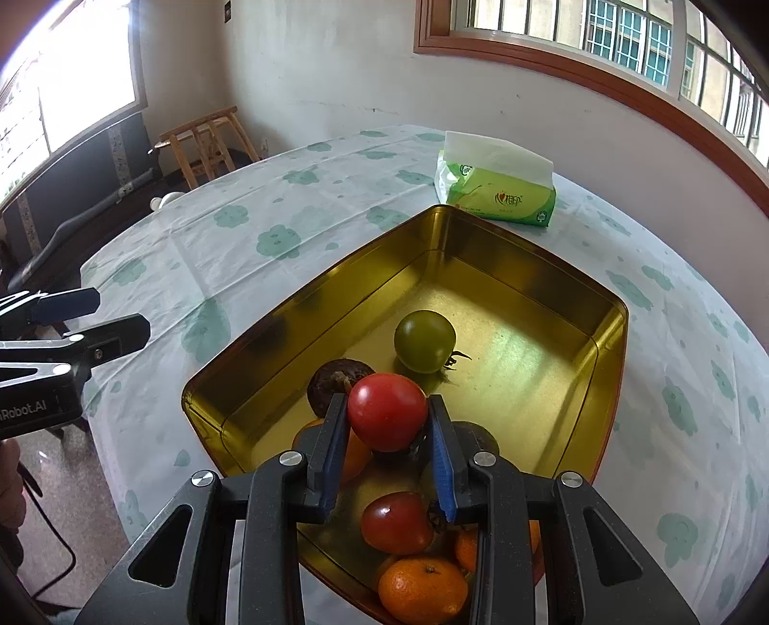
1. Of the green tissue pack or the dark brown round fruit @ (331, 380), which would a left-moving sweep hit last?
the dark brown round fruit
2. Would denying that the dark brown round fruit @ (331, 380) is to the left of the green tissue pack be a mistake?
yes
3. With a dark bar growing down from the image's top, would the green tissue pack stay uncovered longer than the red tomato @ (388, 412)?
no
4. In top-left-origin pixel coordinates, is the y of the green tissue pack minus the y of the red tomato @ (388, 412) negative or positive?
negative
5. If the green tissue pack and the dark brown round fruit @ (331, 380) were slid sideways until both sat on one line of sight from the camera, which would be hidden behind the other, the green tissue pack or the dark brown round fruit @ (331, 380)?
the green tissue pack
